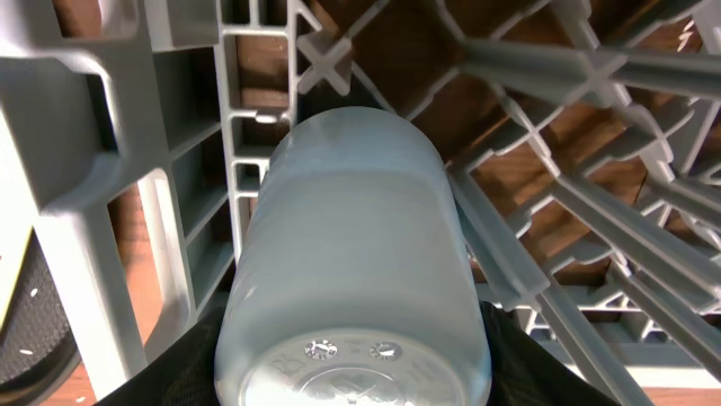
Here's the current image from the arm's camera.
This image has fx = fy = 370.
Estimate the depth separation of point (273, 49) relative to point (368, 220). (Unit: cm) 7
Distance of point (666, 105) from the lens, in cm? 15
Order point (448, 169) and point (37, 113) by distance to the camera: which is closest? point (37, 113)
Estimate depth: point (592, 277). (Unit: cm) 20
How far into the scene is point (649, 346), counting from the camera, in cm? 20
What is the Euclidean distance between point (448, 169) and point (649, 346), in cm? 16
